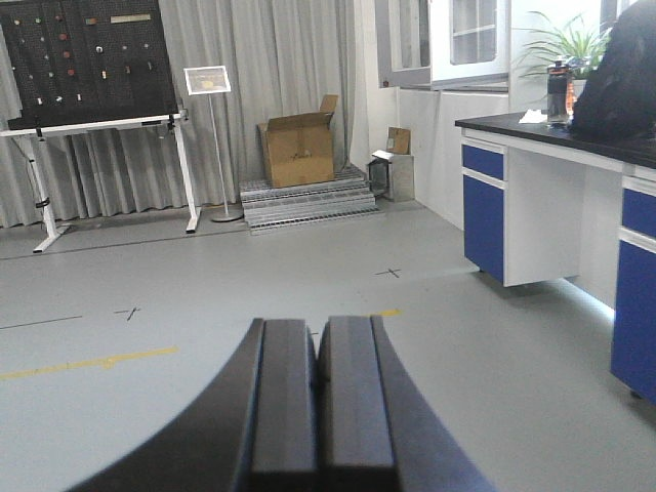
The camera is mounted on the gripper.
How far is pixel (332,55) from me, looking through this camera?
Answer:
Somewhere near 4.203 m.
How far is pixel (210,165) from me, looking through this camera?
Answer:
Somewhere near 4.265 m.
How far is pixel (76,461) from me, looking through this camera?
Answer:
Somewhere near 1.480 m.
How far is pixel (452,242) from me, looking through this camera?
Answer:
Somewhere near 2.984 m.
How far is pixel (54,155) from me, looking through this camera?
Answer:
Somewhere near 4.068 m.
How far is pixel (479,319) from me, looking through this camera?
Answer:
Somewhere near 2.085 m.
